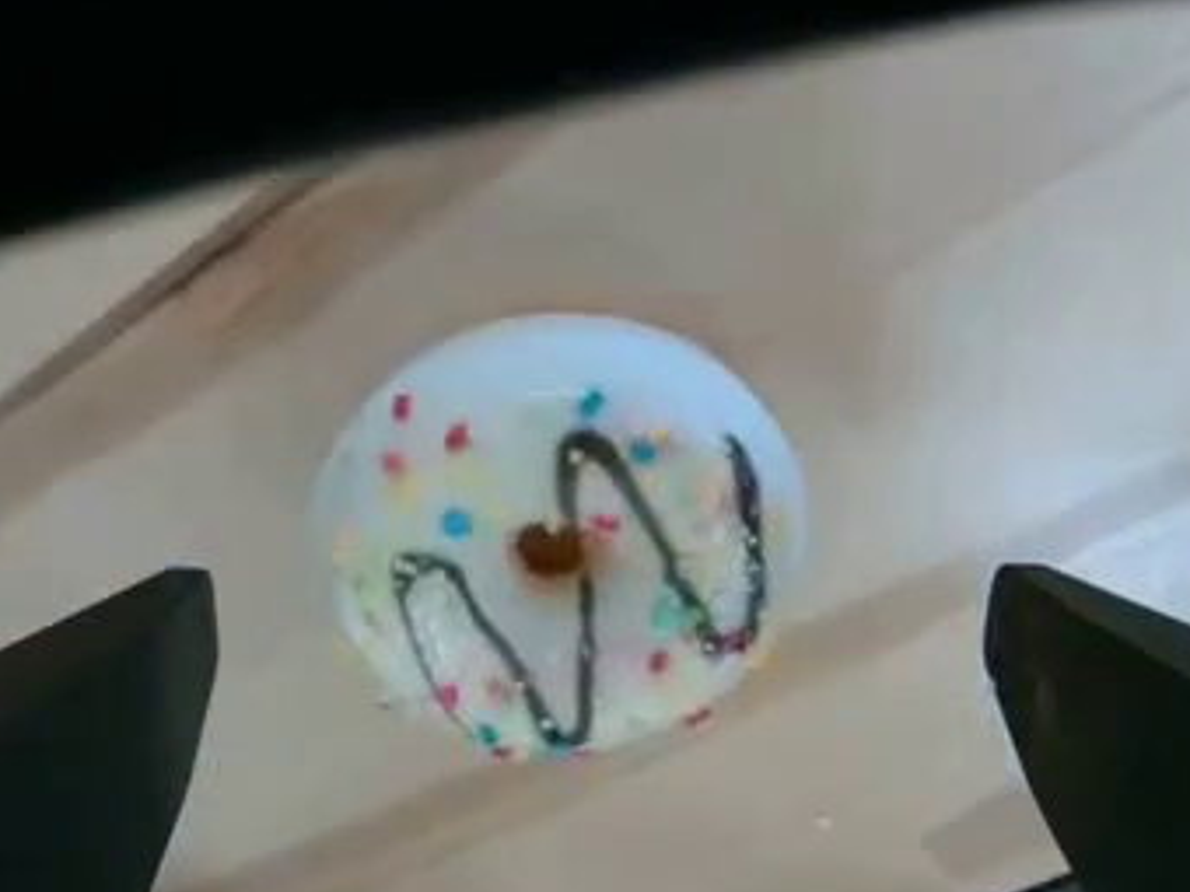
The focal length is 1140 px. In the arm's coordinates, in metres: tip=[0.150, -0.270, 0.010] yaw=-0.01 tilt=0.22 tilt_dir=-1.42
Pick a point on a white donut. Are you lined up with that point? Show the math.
White donut: at (565, 428)
Where the gripper would land: (605, 571)
Error right in the picture ~ -0.005 m
Error up in the picture ~ 0.016 m
Picture right, in the arm's axes = (cos(yaw), sin(yaw)) = (cos(-0.01), sin(-0.01)) = (1.000, -0.010)
Picture up, in the arm's axes = (-sin(yaw), cos(yaw)) = (0.010, 1.000)
Move = error right * picture right + error up * picture up = -0.005 * (1.000, -0.010) + 0.016 * (0.010, 1.000) = (-0.005, 0.016) m
Target = tip + move = (0.150, -0.270) + (-0.005, 0.016) = (0.145, -0.254) m
Distance to move = sqrt((-0.005)**2 + 0.016**2) = 0.017 m
Lined up (within 0.02 m)? 0.017 < 0.02, so yes
